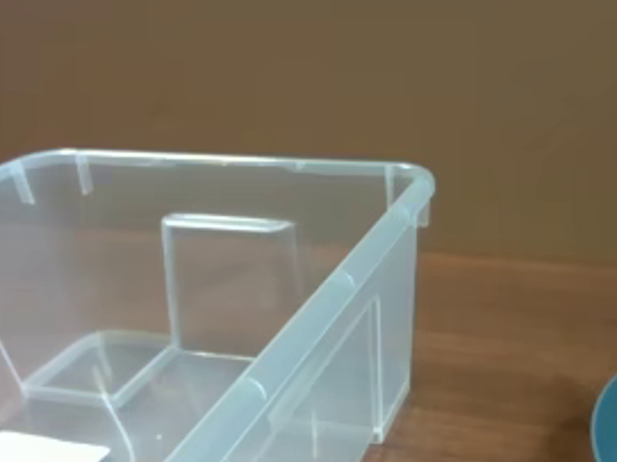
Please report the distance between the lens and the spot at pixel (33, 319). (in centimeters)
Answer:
51.8
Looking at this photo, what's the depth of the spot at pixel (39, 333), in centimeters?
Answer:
52.0
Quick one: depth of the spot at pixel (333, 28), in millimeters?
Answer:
616
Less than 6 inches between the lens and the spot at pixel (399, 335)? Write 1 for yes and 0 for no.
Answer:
0
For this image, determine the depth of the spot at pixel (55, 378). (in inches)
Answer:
20.0
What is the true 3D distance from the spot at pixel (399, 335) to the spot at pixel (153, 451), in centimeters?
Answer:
15.5
